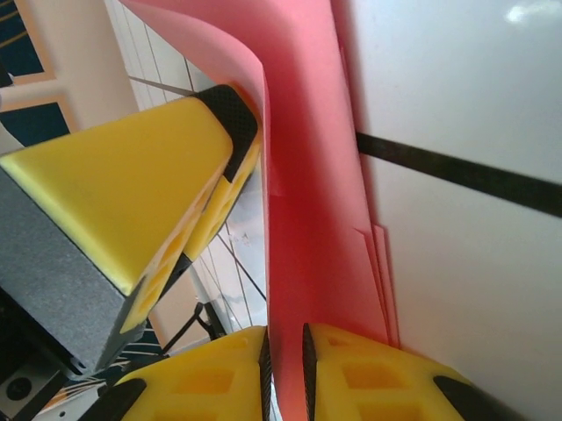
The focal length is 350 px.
Input: Check: the spot at pixel <247, 194> nearer than 3in to camera?
Output: nope
Input: whats closer to the camera the spot at pixel <406, 86> or the spot at pixel <279, 356>
Output: the spot at pixel <406, 86>
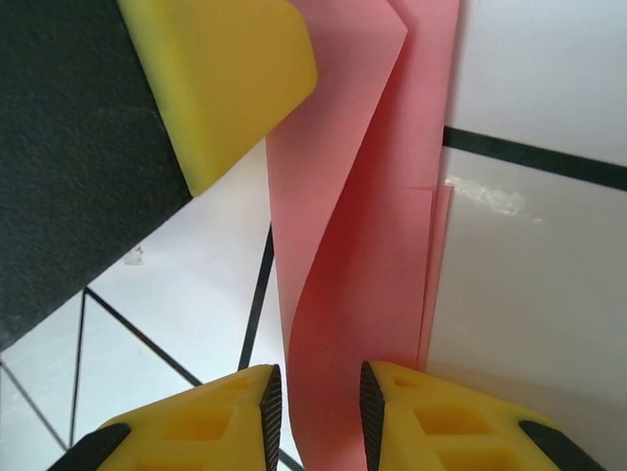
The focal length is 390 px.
Input: Check: the spot at pixel <465, 228> nearer than 4in to camera?
Output: yep
Input: whats closer to the camera the spot at pixel <497, 259> or the spot at pixel <123, 315>
Output: the spot at pixel <497, 259>
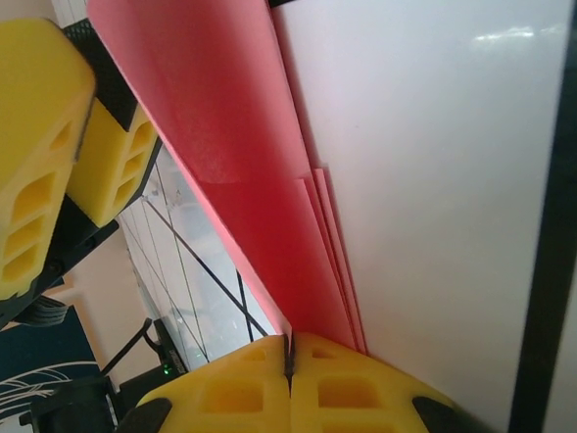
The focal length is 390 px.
Input: Check: the spot at pixel <218, 200> nearer than 4.6in to camera?
Output: yep
Input: whats closer to the camera the spot at pixel <486, 92> or the spot at pixel <380, 297>
Output: the spot at pixel <486, 92>
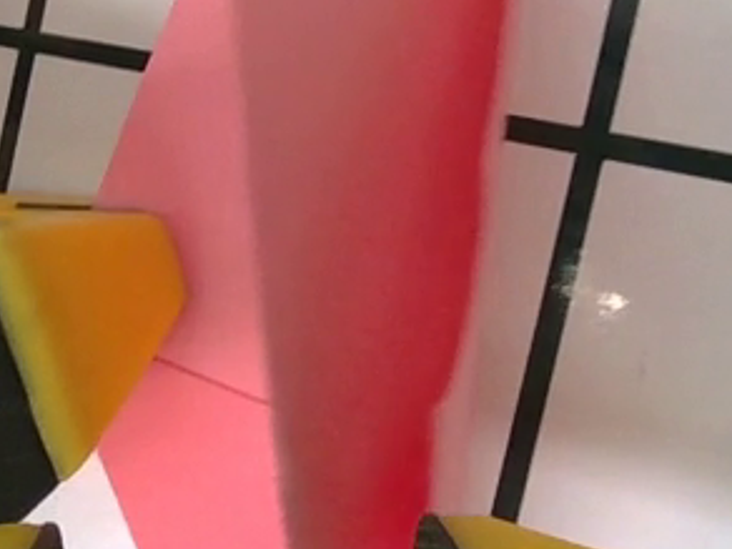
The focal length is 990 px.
Input: Check: the spot at pixel <680, 394> nearer than 10in to camera?
Output: yep
Input: whats closer to the camera the spot at pixel <535, 66> or the spot at pixel <53, 427>
Output: the spot at pixel <53, 427>
